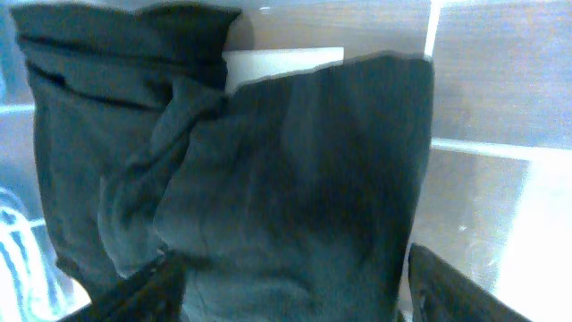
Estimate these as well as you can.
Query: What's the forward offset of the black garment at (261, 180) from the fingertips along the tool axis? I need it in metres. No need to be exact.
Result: 0.03
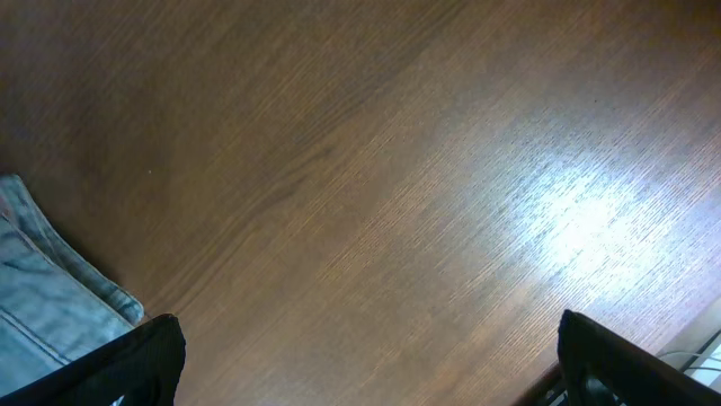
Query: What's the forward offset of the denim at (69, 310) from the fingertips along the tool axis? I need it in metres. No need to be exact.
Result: 0.19
